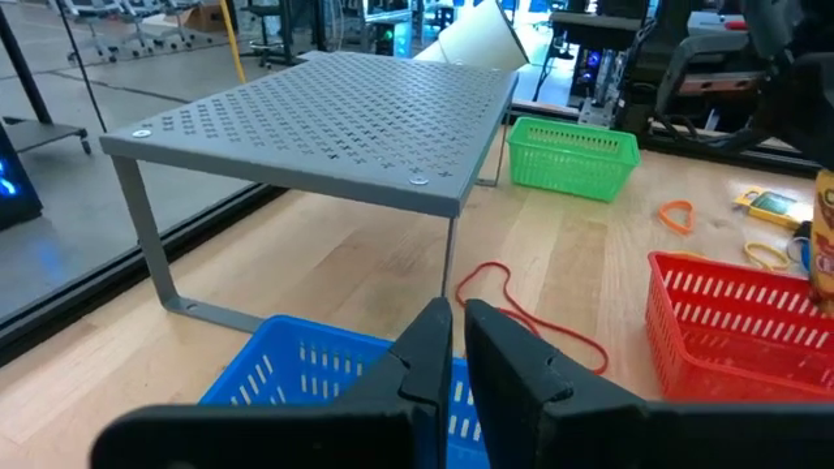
Prompt: Which way must the green basket @ (x=571, y=158) move to be centred horizontally in the photo, right or left?
Response: left

Prompt: Horizontally, is the blue basket @ (x=302, y=358) on the left of the gripper? Write 1 for yes and 0 for no.
Response: 1

Prompt: Imagine the robot picked up the blue basket @ (x=302, y=358) and placed it at the green basket @ (x=571, y=158). Would it have moved the object closer to the camera or farther from the camera?
Response: farther

Prompt: As seen in the frame, should the green basket @ (x=571, y=158) be carried up or down to reach the blue basket @ (x=302, y=358)?
Response: down

